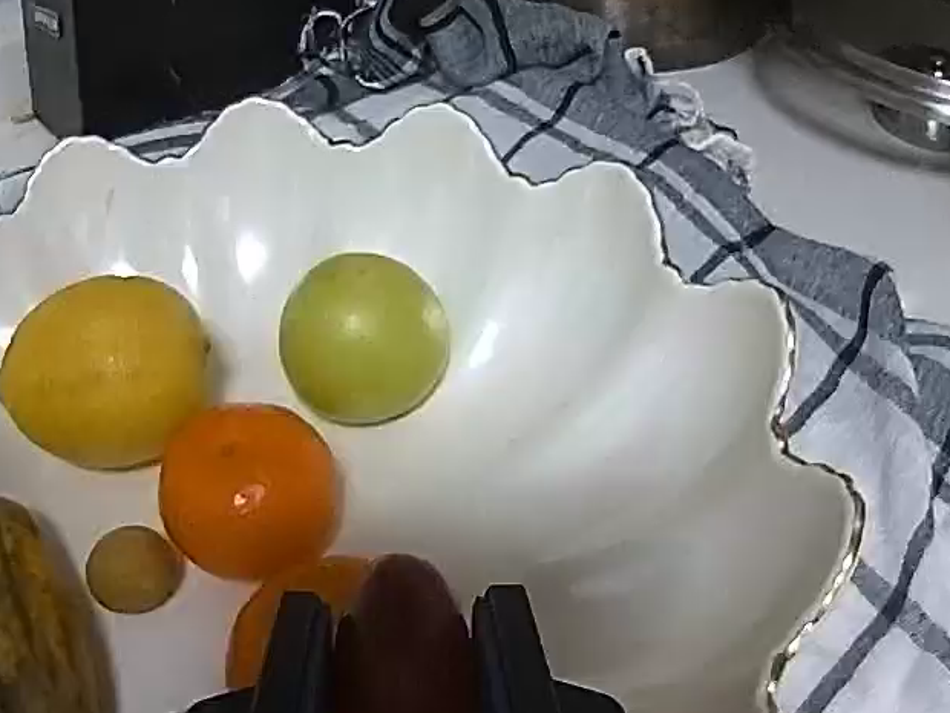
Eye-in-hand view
If the wrist camera were rolled a half turn about its viewing axis before the shot, which side of the banana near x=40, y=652 would the small round fruit near x=363, y=319 appear on, left or right?
Left.

To slide the banana away from the small round fruit near x=363, y=319, which way do I push it, right or left, from the camera's view?
Left.

Scanning the photo from top to bottom, do you reach the banana after the small round fruit near x=363, y=319?
Yes.

